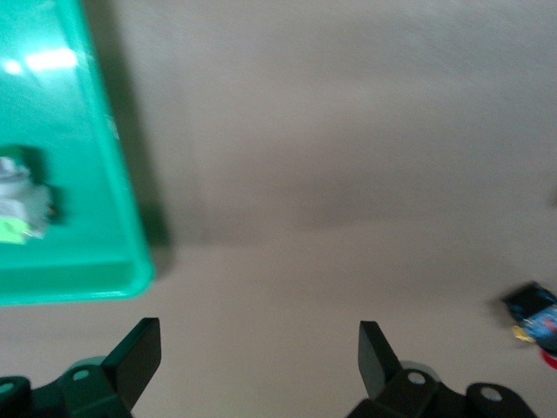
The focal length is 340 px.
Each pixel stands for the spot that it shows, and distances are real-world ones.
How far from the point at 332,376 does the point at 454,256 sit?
0.17 metres

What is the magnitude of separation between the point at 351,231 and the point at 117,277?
0.616 feet

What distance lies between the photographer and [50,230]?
10.32 inches

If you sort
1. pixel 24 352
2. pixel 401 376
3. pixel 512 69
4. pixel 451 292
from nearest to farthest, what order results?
pixel 401 376, pixel 512 69, pixel 451 292, pixel 24 352

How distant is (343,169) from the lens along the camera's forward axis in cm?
24.4

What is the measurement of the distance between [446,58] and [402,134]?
0.172ft

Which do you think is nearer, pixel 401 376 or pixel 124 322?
pixel 401 376

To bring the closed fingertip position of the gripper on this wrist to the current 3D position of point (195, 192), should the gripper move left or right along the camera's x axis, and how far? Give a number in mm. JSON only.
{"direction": "left", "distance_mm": 53}

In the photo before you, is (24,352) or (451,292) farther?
(24,352)

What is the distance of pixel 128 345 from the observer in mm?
123

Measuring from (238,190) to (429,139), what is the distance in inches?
5.52

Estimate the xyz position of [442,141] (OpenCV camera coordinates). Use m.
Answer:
(0.113, -0.050, 0.235)

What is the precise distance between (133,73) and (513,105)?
251 mm

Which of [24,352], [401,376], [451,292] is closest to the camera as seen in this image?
[401,376]

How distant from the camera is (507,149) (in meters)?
0.24

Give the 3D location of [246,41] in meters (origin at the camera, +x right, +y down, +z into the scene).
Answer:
(-0.021, -0.106, 0.207)

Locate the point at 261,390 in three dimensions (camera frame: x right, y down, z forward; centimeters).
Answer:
(-2.0, 18.4, 34.7)

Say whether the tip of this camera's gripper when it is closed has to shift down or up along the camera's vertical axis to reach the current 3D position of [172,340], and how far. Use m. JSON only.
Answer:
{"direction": "down", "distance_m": 0.058}

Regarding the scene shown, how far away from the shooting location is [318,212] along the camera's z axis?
0.26m

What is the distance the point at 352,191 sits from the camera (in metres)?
0.25

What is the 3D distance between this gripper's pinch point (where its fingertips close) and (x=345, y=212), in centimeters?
12.8

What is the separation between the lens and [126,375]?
0.12 m

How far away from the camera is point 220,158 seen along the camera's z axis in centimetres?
24.0

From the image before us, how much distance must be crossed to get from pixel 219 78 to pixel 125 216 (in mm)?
111

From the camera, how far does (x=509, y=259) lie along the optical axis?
0.28 m

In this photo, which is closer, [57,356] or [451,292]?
[451,292]

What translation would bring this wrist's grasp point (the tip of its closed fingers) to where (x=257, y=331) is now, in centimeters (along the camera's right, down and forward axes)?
(-1.2, 4.8, 14.7)
